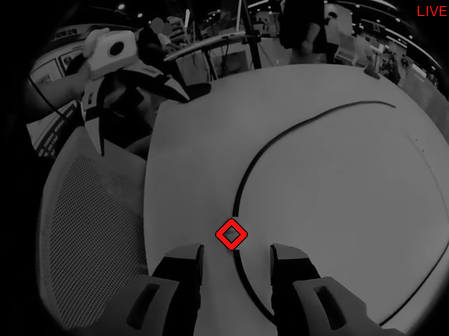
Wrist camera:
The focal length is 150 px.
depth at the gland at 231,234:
14.3 cm.
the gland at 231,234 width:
2.1 cm.
